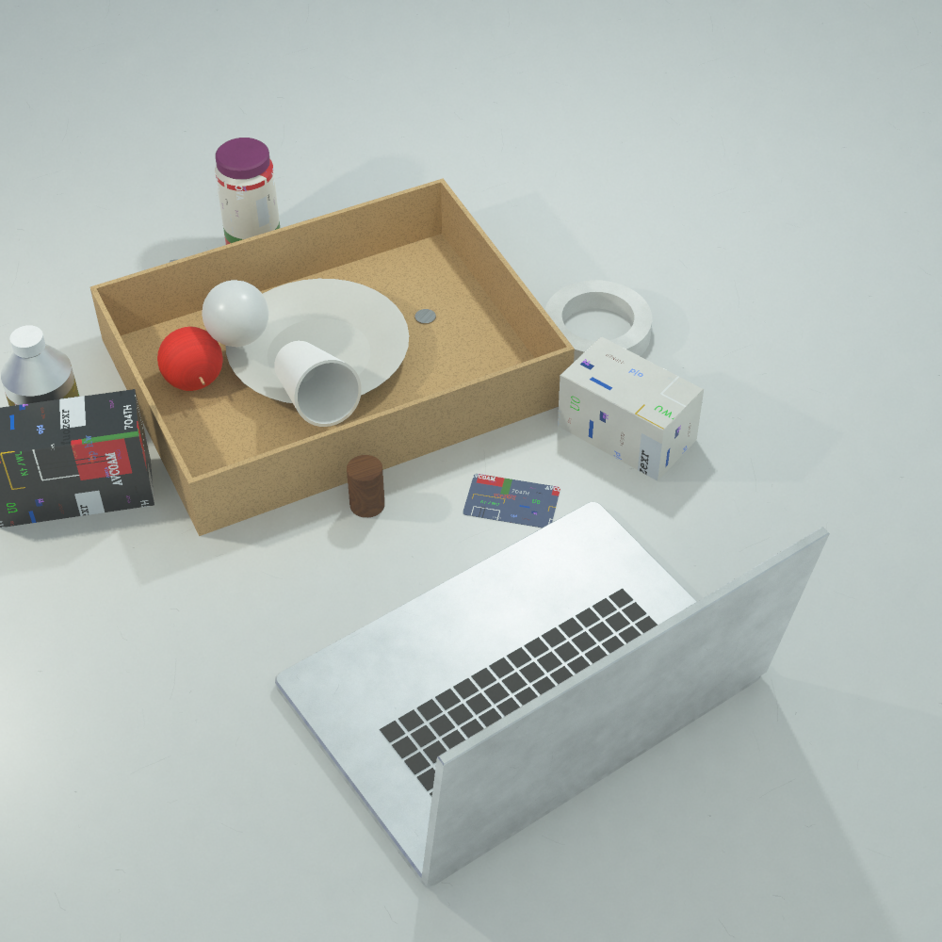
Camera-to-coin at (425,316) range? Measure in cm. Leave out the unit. 175
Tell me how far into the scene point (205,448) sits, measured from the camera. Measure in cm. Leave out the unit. 162
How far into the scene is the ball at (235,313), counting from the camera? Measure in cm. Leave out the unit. 162
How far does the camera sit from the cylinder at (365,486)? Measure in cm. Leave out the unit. 153
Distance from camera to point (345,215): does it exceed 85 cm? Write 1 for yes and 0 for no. 1
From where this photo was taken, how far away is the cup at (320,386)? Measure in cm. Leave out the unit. 164
